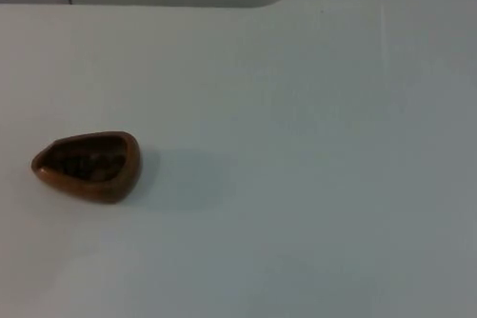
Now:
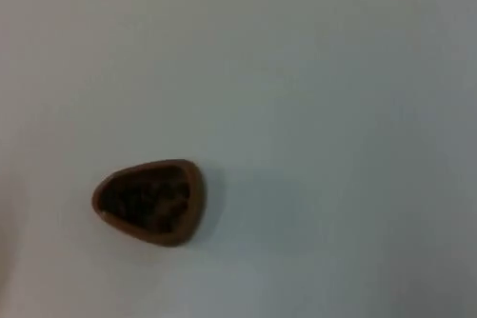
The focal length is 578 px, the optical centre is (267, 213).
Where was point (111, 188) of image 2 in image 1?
[52, 154]
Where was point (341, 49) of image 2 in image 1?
[268, 74]
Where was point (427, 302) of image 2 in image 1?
[340, 245]
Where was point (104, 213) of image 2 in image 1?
[42, 171]
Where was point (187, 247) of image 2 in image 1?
[120, 205]
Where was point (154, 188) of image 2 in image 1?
[93, 159]
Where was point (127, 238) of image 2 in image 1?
[61, 198]
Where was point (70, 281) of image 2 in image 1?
out of view
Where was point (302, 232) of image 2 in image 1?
[229, 195]
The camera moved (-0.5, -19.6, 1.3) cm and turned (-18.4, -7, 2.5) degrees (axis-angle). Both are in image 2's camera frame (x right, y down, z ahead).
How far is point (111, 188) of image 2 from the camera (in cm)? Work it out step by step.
Match in image 1: (52, 154)
Lens distortion: small
Without the rotation = (52, 154) rotated by (18.4, 7, -2.5) degrees = (108, -32)
Shift in y = -32 - 188 = -220 px
Pixels from centre = -32 - 213 = -245 px
Depth = (focal length * move down - pixels from centre * move ahead) / shift = (578 * (-19.6) - (-245) * 1.3) / (-220) = (-11328.8 - (-318.5)) / (-220) = -11010.3 / (-220) = 50.0 cm
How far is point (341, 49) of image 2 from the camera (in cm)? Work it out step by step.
Match in image 1: (268, 74)
Lens distortion: small
Without the rotation = (268, 74) rotated by (18.4, 7, -2.5) degrees = (333, -151)
Shift in y = -151 - 49 = -200 px
Pixels from centre = -151 - 213 = -364 px
Depth = (focal length * move down - pixels from centre * move ahead) / shift = (578 * (-19.6) - (-364) * 1.3) / (-200) = (-11328.8 - (-473.2)) / (-200) = -10855.6 / (-200) = 54.3 cm
